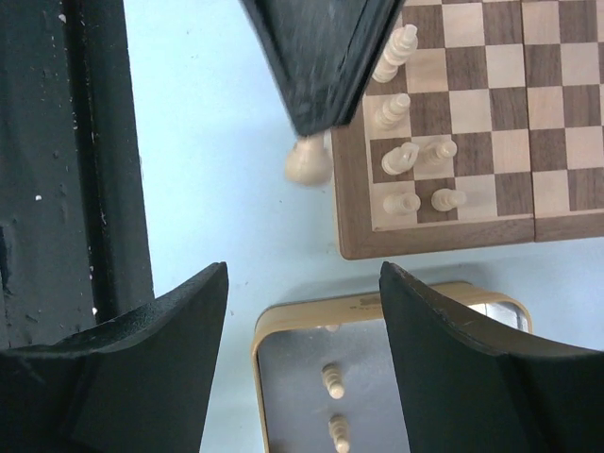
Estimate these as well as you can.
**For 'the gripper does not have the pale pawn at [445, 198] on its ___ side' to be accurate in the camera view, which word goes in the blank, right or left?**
Left

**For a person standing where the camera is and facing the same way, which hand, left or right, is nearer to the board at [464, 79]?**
Right

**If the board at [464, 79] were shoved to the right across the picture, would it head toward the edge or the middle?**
The edge

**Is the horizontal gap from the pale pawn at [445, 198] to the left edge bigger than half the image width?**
Yes

